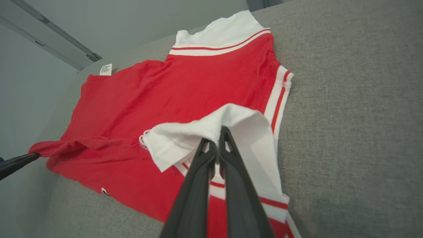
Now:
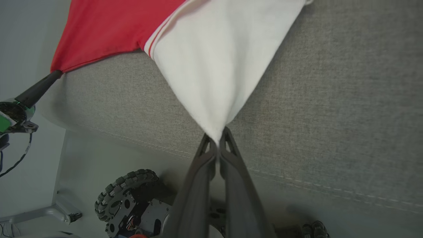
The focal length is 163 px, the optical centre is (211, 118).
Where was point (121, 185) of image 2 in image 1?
out of view
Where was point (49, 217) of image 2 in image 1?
out of view
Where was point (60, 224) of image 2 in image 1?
out of view
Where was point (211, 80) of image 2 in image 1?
out of view
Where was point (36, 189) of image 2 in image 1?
out of view
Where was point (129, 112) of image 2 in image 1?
out of view
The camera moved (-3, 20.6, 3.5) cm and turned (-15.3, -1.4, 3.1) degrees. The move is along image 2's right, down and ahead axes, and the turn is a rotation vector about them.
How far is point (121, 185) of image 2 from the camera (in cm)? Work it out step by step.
Same point in image 1: out of view, so can't triangulate
Estimated depth ≈ 42.5 cm
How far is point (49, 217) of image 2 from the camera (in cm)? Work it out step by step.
Same point in image 1: out of view, so can't triangulate
Estimated depth ≈ 75.9 cm
